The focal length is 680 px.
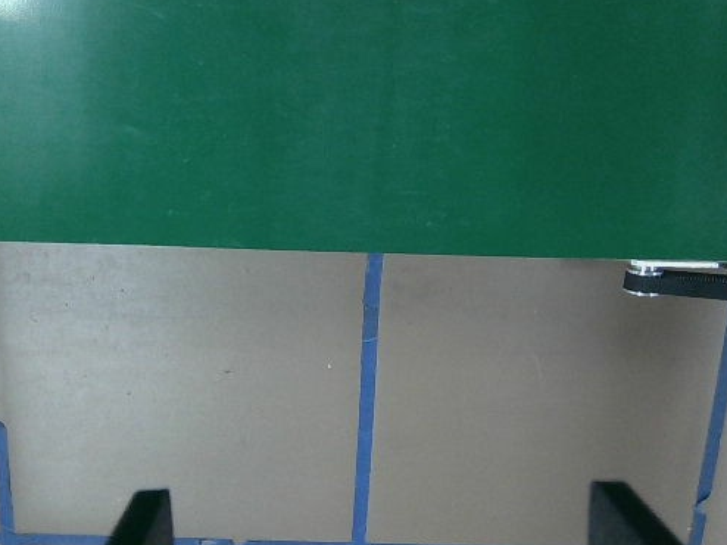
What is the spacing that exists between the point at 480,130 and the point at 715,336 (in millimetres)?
236

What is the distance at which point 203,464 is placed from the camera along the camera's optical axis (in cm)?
46.4

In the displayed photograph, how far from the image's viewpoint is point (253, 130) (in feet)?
1.116

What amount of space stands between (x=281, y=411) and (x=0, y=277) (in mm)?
200

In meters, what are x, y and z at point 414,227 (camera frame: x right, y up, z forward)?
(0.026, 0.023, 0.356)

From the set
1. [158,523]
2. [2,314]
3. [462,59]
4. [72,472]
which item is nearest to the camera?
[158,523]

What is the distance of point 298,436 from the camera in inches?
18.19

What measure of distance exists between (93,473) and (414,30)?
35.5cm

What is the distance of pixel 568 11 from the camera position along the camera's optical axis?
0.332 metres

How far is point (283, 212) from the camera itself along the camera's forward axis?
1.152 feet

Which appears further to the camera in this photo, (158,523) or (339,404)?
(339,404)

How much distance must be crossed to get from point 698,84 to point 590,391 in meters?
0.211

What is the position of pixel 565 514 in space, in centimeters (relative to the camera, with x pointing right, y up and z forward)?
(14.0, -16.8, 48.7)

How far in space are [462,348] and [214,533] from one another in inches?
8.52

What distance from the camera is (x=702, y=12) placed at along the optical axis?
1.103 ft

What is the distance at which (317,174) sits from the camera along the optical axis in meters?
0.347

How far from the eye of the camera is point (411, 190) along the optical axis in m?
0.351

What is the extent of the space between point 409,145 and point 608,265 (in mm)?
175

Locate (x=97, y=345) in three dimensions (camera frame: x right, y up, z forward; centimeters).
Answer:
(-17.3, -4.8, 43.8)

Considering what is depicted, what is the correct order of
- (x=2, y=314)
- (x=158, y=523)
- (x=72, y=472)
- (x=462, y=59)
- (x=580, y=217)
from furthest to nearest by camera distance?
(x=72, y=472) → (x=2, y=314) → (x=580, y=217) → (x=462, y=59) → (x=158, y=523)

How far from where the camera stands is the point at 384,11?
329mm

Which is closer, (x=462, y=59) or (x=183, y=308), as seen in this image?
(x=462, y=59)

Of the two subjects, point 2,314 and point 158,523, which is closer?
point 158,523
